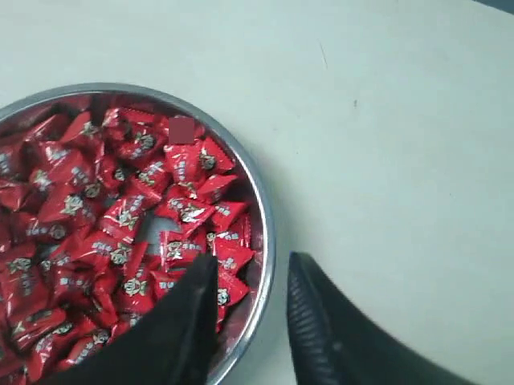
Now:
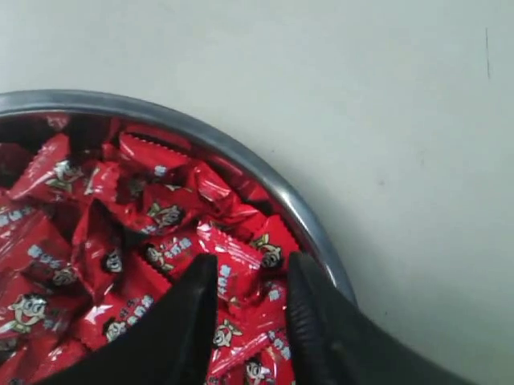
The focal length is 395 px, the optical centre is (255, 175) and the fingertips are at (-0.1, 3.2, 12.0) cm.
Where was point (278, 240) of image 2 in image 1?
[212, 151]
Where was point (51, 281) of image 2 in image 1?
[84, 192]
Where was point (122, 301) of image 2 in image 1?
[125, 197]
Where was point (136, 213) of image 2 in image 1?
[129, 143]
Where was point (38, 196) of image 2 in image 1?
[75, 141]
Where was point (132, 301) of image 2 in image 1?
[131, 197]
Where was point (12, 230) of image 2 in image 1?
[61, 161]
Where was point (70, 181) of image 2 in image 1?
[91, 133]
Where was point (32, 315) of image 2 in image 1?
[75, 205]
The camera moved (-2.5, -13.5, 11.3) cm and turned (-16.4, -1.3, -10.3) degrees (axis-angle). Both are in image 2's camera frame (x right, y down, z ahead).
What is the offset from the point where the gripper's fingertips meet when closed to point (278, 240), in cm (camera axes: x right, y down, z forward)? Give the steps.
Match in image 1: (212, 151)
Lens distortion: small
With the camera's turn undone = (212, 151) rotated by (16.4, 1.3, 10.3) degrees = (235, 26)
Shift in y = 26 - 240 = -214 px
Pixels from centre = 26 - 175 = -149 px
Depth = (focal length * move down - pixels from centre * move ahead) / shift = (395 * (-13.5) - (-149) * 11.3) / (-214) = (-5332.5 - (-1683.7)) / (-214) = -3648.8 / (-214) = 17.1 cm
Right of the camera = (x - centre x) * depth / focal length = (278 - 255) * 17.1 / 395 = 1.0 cm
Down from the camera = (y - centre y) * depth / focal length = (240 - 175) * 17.1 / 395 = 2.8 cm
From the fingertips = (right, down, depth) - fingertips = (1.0, 2.8, 17.1) - (-0.1, 3.2, 12.0) = (1.1, -0.4, 5.1) cm
Between the fingers? no
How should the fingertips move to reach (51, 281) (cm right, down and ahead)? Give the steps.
Match in image 1: (84, 192)
Lens distortion: small
With the camera's turn undone = (84, 192) rotated by (16.4, 1.3, 10.3) degrees = (98, 46)
Shift in y = 46 - 281 = -235 px
Pixels from centre = 46 - 175 = -129 px
Depth = (focal length * move down - pixels from centre * move ahead) / shift = (395 * (-13.5) - (-129) * 11.3) / (-235) = (-5332.5 - (-1457.7)) / (-235) = -3874.8 / (-235) = 16.5 cm
Right of the camera = (x - centre x) * depth / focal length = (51 - 255) * 16.5 / 395 = -8.5 cm
Down from the camera = (y - centre y) * depth / focal length = (281 - 175) * 16.5 / 395 = 4.4 cm
From the fingertips = (right, down, depth) - fingertips = (-8.5, 4.4, 16.5) - (-0.1, 3.2, 12.0) = (-8.4, 1.2, 4.5) cm
Between the fingers? no
